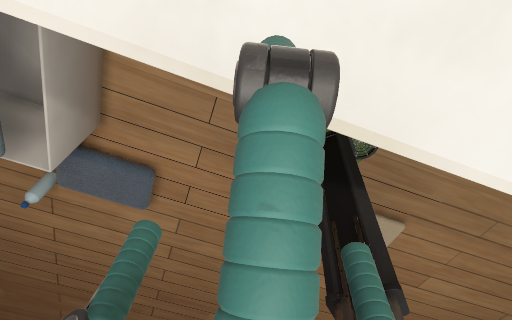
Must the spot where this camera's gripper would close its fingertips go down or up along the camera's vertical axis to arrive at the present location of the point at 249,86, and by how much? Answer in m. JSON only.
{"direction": "up", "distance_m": 0.025}

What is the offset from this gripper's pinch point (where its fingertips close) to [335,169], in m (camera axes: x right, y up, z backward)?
(0.250, -0.016, -0.818)

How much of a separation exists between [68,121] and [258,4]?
3.659 ft

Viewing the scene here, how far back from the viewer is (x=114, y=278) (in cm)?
11.4

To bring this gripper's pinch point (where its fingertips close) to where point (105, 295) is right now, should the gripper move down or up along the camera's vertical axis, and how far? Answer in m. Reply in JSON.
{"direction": "down", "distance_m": 0.035}

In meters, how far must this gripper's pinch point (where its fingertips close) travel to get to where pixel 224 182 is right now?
1.495

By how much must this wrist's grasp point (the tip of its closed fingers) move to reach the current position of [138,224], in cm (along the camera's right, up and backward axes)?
(-5.5, -1.6, -0.8)

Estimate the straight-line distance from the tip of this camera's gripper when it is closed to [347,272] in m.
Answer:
0.054

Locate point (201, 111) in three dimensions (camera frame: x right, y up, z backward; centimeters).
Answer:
(-25.0, 22.2, -137.5)

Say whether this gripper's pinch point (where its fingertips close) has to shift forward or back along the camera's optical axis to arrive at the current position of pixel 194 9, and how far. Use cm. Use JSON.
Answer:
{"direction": "forward", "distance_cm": 17.2}

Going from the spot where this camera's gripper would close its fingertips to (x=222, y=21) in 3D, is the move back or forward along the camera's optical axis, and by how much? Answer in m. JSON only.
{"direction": "forward", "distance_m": 0.176}

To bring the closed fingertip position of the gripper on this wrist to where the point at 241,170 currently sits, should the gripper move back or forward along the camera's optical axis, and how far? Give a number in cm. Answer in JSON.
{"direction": "back", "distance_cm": 8.8}

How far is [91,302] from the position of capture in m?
0.108

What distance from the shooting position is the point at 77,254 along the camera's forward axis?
2.085 meters

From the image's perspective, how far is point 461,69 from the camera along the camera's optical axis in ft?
1.042

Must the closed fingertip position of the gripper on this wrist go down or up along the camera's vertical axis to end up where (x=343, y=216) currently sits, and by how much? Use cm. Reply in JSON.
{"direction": "down", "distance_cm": 13.4}

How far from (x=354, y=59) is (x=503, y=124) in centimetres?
19.8

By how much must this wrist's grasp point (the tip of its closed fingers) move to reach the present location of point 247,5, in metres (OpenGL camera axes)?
(-0.009, 0.167, -0.166)

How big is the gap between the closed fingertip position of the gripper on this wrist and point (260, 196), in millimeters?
92

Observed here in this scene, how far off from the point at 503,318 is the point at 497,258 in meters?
0.745
